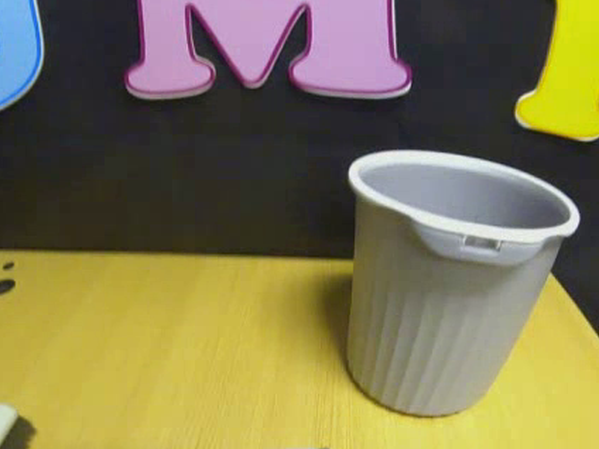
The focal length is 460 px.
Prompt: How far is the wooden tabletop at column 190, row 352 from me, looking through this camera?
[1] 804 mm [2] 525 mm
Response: 2

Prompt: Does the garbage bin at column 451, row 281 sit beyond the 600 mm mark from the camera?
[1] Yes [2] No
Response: 2

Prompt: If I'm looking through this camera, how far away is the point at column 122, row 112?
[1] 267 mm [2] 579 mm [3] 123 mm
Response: 2

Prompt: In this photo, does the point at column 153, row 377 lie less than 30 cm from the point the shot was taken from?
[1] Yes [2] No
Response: 2

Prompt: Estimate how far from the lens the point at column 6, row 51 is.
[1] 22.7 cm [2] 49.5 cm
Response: 2

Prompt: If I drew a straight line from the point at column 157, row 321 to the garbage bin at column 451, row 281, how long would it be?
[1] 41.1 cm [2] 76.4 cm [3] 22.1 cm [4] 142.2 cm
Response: 1

